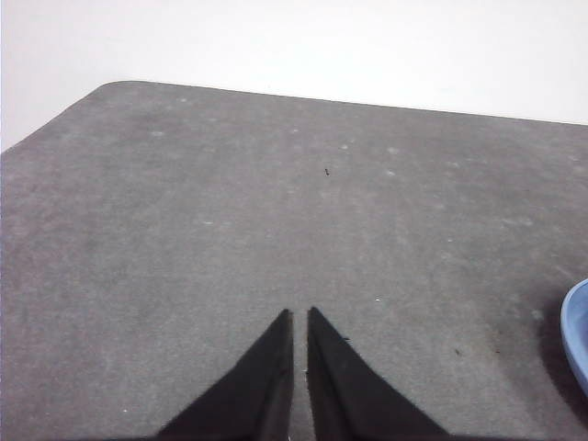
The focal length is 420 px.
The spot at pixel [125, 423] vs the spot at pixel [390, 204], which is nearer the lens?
The closer one is the spot at pixel [125, 423].

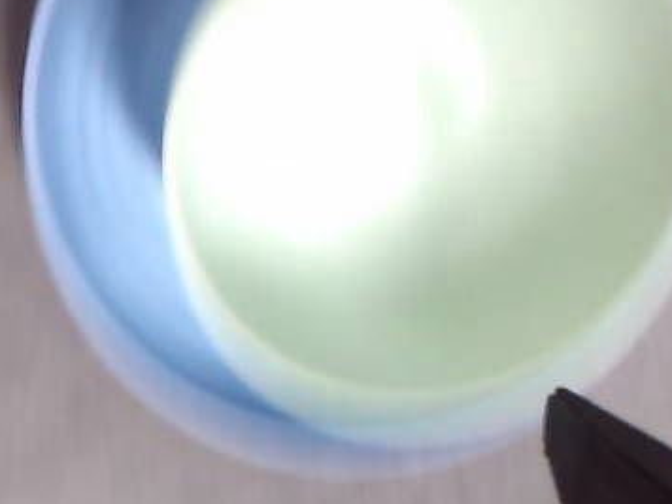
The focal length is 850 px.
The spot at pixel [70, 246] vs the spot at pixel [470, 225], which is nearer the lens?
The closer one is the spot at pixel [70, 246].

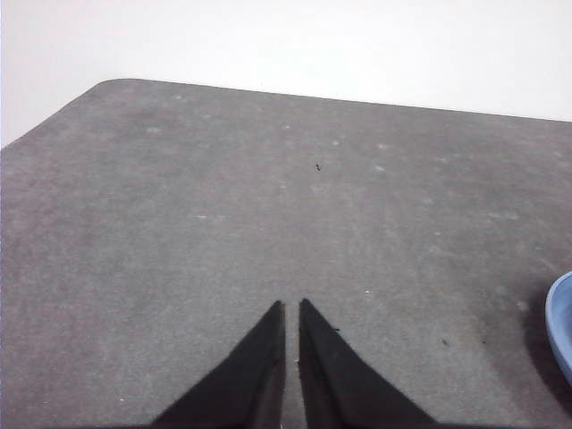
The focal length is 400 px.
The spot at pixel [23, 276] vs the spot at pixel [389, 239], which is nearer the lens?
The closer one is the spot at pixel [23, 276].

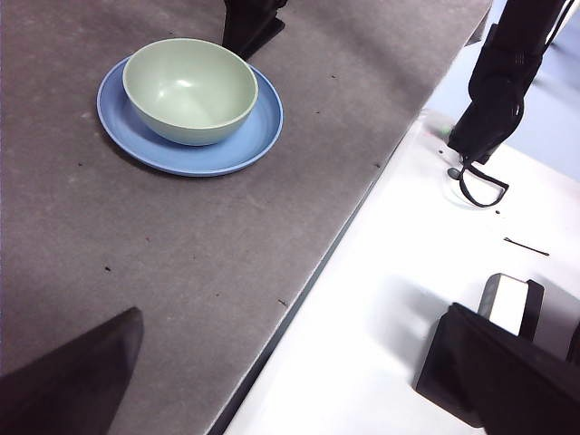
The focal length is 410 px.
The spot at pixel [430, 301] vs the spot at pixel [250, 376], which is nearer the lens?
The closer one is the spot at pixel [250, 376].

